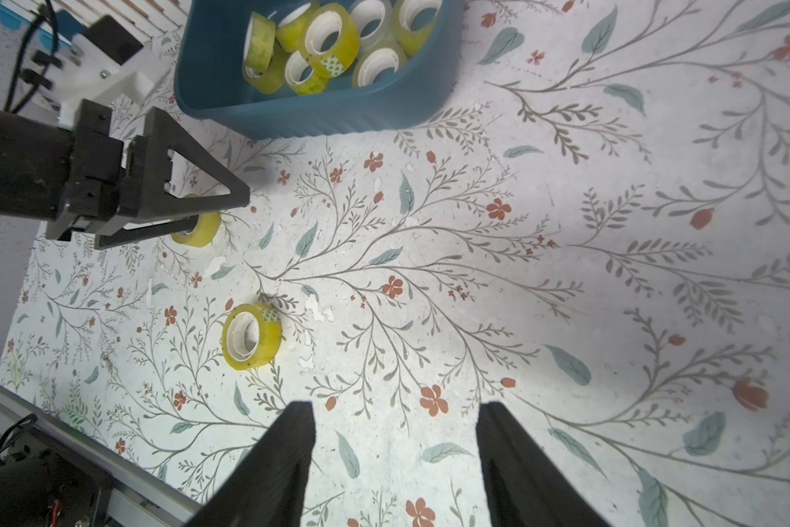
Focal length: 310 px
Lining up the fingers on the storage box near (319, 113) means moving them 5.3 centimeters to the left and 6.8 centimeters up.
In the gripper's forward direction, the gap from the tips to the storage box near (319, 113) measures 16.7 centimeters.
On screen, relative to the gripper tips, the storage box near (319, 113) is higher.
